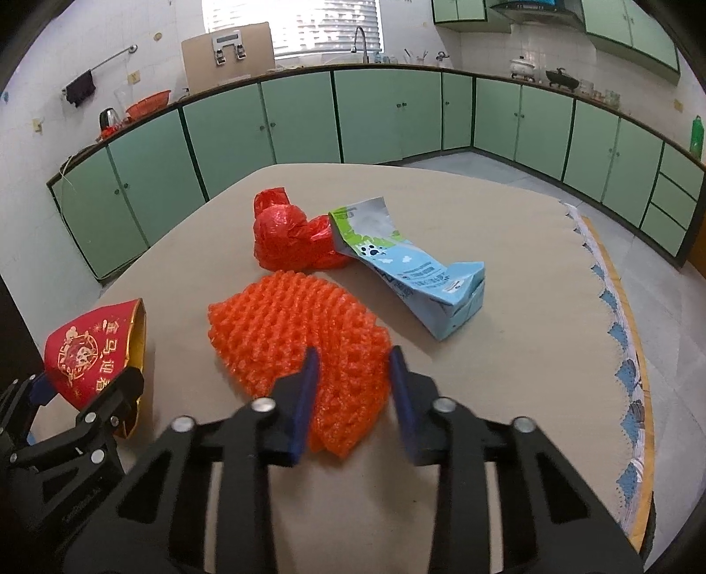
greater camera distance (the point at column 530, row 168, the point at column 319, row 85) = point at column 530, row 168
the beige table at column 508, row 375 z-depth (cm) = 13.1
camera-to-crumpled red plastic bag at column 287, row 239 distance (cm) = 17.6
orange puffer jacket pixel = not visible
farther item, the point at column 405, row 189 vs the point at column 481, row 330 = point at column 405, row 189
